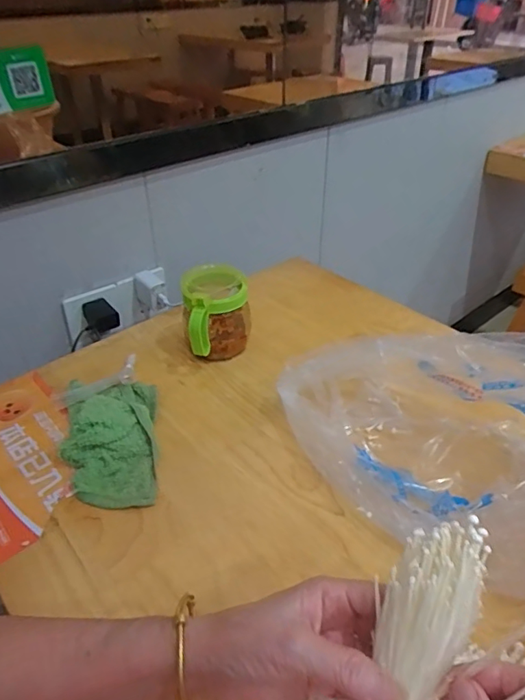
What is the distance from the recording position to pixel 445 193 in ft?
4.42

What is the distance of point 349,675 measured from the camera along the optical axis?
0.858 feet

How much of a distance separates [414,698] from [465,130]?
1317 mm

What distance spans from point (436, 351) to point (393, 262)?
0.99m

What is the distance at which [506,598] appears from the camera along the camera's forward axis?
0.38 m

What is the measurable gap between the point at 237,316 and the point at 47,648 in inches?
15.29

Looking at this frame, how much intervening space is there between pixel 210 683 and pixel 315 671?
66 mm

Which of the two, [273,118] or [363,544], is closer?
[363,544]

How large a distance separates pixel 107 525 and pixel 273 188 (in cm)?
67.7

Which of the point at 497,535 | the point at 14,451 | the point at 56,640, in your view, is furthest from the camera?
the point at 14,451

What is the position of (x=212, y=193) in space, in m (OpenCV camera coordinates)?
(-0.086, -0.266, 0.859)

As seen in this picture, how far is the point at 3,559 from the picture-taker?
424mm

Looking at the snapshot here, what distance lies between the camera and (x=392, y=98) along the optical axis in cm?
101.8

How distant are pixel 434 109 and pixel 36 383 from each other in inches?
41.01

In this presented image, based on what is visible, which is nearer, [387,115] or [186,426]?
[186,426]

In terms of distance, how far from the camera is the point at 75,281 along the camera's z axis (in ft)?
2.42

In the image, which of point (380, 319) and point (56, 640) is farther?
point (380, 319)

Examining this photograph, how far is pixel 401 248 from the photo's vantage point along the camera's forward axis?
140.0cm

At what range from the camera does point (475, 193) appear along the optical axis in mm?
1438

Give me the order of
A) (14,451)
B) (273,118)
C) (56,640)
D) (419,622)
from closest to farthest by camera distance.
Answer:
(419,622), (56,640), (14,451), (273,118)

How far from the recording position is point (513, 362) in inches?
18.40

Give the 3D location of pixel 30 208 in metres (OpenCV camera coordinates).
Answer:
(-0.292, -0.178, 0.636)

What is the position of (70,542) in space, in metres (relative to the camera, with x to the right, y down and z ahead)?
(-0.167, 0.168, 0.439)
